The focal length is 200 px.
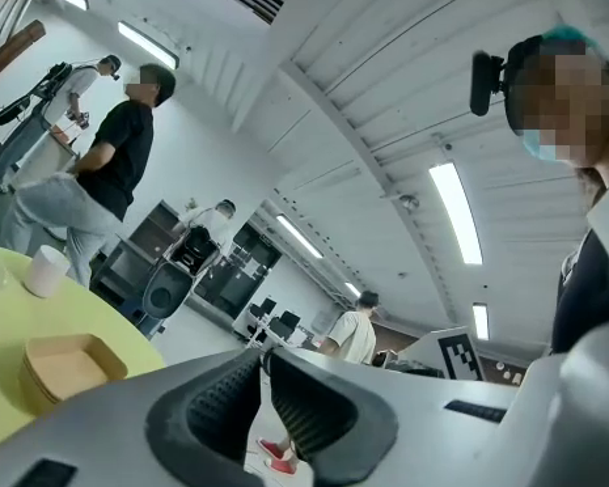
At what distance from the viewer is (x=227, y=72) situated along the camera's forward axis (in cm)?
180.1

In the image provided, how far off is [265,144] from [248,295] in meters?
3.17

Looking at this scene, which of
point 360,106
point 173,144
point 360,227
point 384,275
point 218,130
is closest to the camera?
point 360,106

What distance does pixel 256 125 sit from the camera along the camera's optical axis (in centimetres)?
236.5

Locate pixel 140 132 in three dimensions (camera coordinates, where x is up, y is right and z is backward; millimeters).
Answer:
(470, -638, -575)

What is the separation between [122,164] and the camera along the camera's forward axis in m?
0.56

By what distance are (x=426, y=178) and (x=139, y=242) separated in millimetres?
3041

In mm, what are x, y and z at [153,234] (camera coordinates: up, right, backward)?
(108, -1632, -1778)

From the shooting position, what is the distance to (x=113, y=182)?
1.819 feet

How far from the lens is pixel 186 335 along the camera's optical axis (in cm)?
231.7

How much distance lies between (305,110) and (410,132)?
3.416 feet

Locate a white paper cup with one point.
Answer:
[46, 269]

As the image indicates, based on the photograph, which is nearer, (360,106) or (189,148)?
(360,106)

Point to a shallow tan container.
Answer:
(68,369)

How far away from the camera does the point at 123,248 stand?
1345mm

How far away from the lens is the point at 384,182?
2034 millimetres

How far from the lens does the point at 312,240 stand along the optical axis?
12.865 ft

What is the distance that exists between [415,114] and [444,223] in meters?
1.25

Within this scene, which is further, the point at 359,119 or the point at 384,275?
the point at 384,275
